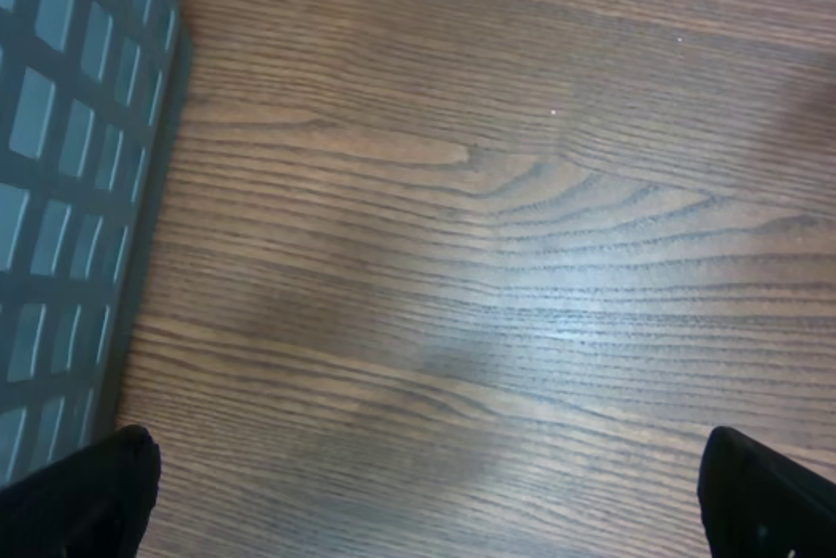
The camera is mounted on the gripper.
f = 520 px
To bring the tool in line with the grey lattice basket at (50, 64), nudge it left.
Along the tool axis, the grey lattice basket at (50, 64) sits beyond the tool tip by 0.10m.
